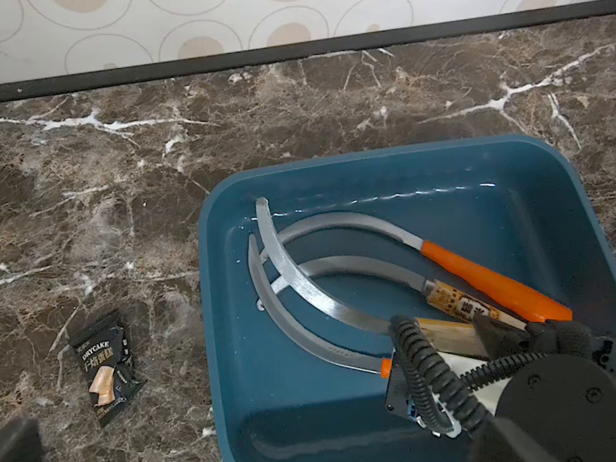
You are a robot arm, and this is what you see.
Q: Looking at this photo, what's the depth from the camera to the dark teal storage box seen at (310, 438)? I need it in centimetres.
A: 38.3 centimetres
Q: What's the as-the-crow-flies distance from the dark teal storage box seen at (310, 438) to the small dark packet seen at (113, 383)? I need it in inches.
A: 6.9 inches
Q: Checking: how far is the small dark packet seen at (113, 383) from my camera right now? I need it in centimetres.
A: 38.2 centimetres
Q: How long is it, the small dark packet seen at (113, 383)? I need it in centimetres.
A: 7.4 centimetres
